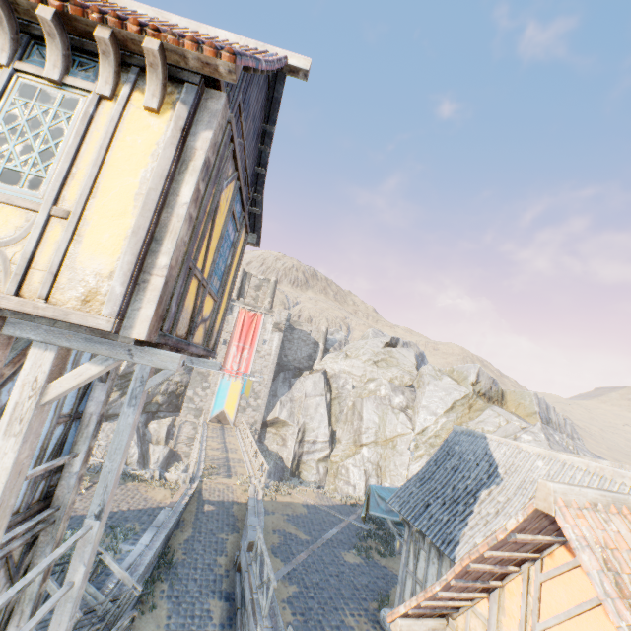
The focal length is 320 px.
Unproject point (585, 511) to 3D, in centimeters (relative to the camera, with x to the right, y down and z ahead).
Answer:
(305, 222, 357)

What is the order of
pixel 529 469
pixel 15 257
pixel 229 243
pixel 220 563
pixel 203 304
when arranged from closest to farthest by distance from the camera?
pixel 15 257, pixel 203 304, pixel 229 243, pixel 529 469, pixel 220 563

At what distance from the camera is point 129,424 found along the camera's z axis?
570cm

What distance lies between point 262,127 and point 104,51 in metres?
3.78

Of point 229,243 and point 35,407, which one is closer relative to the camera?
point 35,407

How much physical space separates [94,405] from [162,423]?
111ft

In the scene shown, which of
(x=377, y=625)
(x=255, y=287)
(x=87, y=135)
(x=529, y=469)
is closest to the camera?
(x=87, y=135)

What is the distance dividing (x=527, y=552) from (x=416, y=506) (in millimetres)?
6598

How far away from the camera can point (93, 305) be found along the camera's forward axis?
9.93ft

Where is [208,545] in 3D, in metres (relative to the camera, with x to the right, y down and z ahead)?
(-4.65, 10.00, 13.71)

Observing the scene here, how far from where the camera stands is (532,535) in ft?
13.0

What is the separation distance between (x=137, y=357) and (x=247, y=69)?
148 inches

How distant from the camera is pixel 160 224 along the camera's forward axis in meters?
3.34

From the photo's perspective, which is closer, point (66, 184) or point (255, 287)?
point (66, 184)

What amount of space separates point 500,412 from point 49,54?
35865 millimetres

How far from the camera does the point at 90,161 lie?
3.27 metres

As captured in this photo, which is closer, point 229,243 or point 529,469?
point 229,243

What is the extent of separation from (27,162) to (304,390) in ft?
126

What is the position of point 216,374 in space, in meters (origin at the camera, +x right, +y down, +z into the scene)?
(-11.44, 6.78, 36.44)

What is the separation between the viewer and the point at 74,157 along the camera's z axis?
3229mm

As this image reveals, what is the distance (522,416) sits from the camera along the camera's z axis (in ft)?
110

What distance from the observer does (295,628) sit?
911cm

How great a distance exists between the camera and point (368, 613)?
10.4 meters
